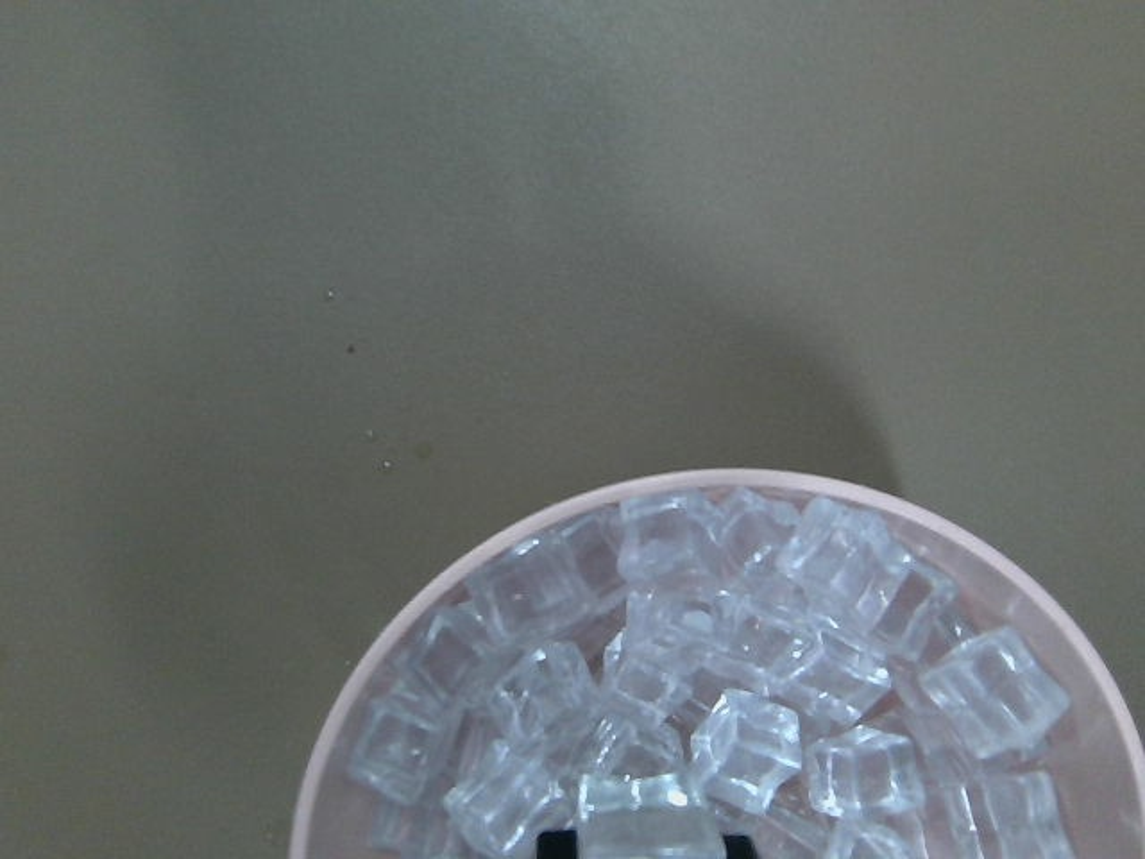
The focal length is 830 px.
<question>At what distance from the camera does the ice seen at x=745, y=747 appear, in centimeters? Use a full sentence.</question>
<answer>From the viewpoint of this photo, the ice seen at x=745, y=747 is 23.2 cm away.</answer>
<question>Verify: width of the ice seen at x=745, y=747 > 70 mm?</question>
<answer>No</answer>
